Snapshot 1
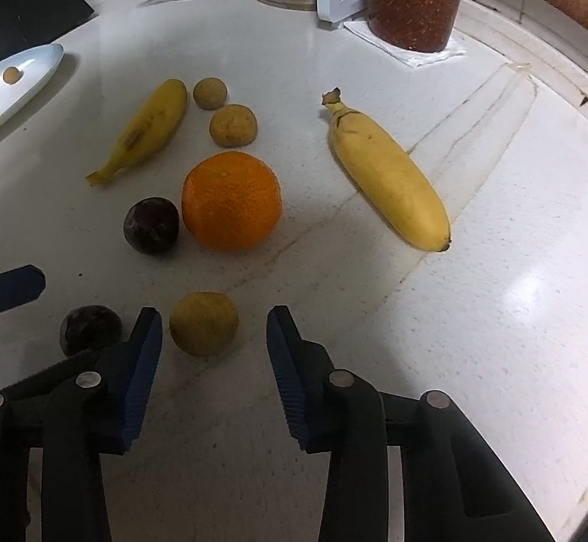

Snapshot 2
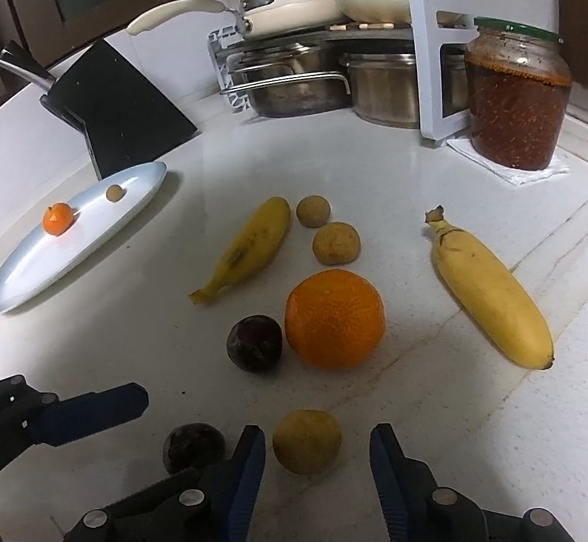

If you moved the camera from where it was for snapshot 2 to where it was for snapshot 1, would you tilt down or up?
down

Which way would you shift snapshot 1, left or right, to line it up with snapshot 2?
right

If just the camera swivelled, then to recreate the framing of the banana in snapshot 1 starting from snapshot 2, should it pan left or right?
right

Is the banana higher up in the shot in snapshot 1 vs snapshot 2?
yes

